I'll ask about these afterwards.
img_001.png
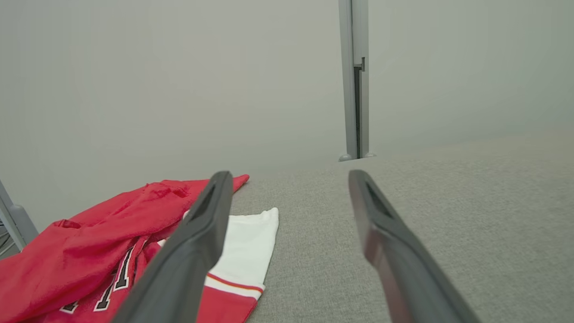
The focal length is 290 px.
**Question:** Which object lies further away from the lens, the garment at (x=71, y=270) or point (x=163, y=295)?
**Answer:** The farther one is the garment at (x=71, y=270).

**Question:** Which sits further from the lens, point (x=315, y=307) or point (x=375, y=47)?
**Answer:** Farther: point (x=375, y=47)

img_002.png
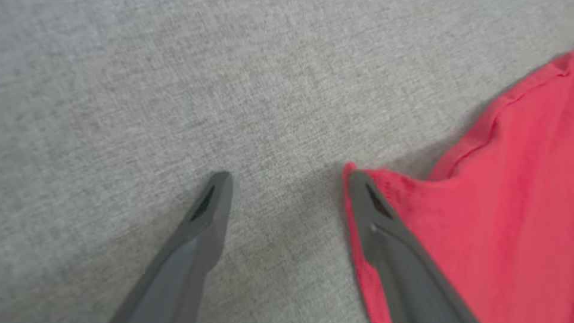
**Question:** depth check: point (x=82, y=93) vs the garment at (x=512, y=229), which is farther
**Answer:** The garment at (x=512, y=229) lies farther out.

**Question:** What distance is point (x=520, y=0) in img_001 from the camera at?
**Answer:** Maybe 66.4 centimetres.

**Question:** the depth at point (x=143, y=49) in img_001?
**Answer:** Somewhere near 68.5 centimetres.

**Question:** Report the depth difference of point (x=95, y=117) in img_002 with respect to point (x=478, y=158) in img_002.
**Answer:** Around -3.6 centimetres, I think.

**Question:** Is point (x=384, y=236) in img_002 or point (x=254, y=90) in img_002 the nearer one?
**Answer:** Point (x=384, y=236) in img_002 is nearer the lens.

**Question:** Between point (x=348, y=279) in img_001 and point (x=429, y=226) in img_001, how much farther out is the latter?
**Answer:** Just about 4.4 centimetres.

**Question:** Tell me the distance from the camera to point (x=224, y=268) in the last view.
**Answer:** Somewhere near 9.8 centimetres.

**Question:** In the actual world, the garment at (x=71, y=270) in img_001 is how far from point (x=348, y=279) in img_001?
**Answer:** I get 25.8 centimetres.

